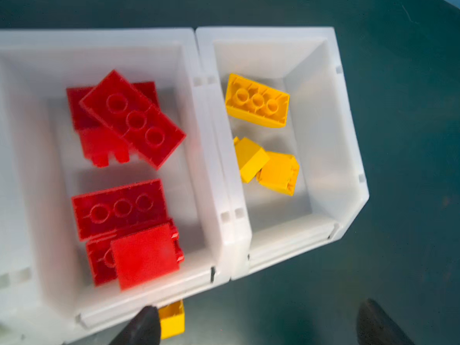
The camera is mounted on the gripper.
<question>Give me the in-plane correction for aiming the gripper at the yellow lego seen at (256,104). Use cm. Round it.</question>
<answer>Right: 0 cm, up: 2 cm</answer>
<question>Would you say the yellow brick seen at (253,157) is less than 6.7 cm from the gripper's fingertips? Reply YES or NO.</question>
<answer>NO</answer>
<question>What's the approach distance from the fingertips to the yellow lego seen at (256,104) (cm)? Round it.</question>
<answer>About 19 cm</answer>
